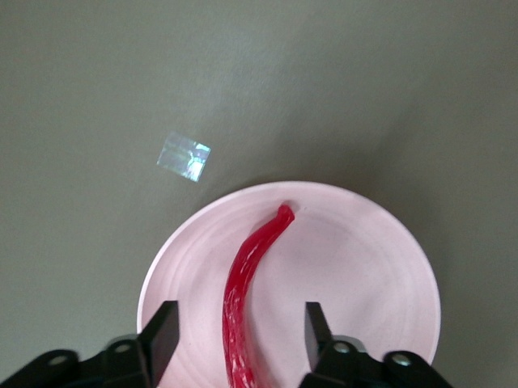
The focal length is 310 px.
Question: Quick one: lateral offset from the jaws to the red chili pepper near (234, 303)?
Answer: That's 0.3 inches to the left.

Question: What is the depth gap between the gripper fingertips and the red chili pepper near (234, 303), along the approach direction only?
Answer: Around 1.6 inches to go.

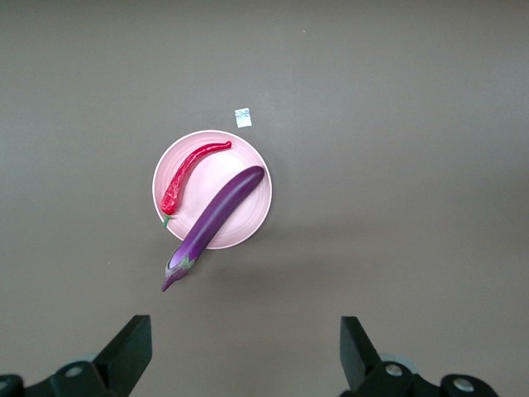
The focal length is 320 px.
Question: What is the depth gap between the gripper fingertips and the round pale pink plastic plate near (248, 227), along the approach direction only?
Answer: Around 14.9 inches to go.

